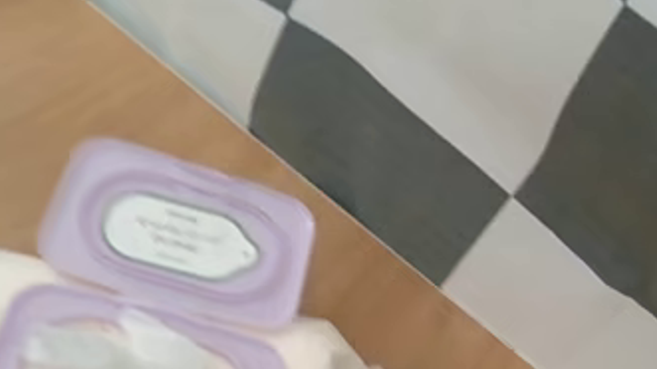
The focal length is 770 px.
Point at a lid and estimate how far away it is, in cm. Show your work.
Position in the image: (155, 227)
Edge pixels: (55, 195), (304, 276)
Size in pixels = √((304 - 55)² + (276 - 195)²) = 262 px
True size ≈ 11.2 cm
Distance = focal length × true size / size in pixels = 770 × 11.2 / 262 = 32.9 cm
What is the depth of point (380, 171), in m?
0.443
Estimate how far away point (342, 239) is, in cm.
46.0
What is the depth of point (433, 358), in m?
0.435
